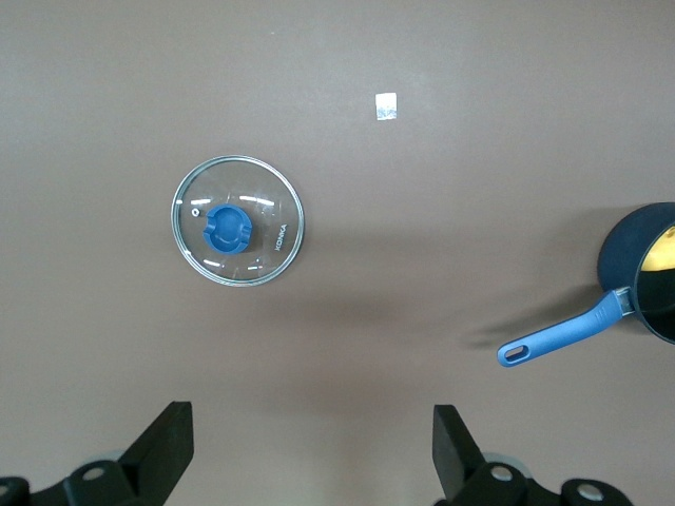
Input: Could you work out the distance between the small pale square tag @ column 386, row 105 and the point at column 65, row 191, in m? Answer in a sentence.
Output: Between the small pale square tag @ column 386, row 105 and the point at column 65, row 191, the distance is 0.426 m.
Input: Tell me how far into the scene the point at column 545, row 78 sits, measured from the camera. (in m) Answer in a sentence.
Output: Seen from the camera, the point at column 545, row 78 lies at a depth of 0.487 m.
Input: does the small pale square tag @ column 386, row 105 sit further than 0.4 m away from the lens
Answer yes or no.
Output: Yes.
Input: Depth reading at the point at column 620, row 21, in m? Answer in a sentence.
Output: The z-distance from the camera to the point at column 620, row 21 is 0.471 m.
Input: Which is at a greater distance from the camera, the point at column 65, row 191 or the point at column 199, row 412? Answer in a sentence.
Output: When the point at column 65, row 191 and the point at column 199, row 412 are compared by camera distance, the farther is the point at column 199, row 412.
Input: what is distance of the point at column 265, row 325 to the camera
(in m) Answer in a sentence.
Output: Seen from the camera, the point at column 265, row 325 lies at a depth of 0.573 m.
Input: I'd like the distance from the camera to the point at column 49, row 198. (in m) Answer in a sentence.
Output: The point at column 49, row 198 is at a depth of 0.530 m.
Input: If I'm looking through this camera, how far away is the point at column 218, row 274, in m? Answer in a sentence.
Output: The point at column 218, row 274 sits 0.549 m from the camera.
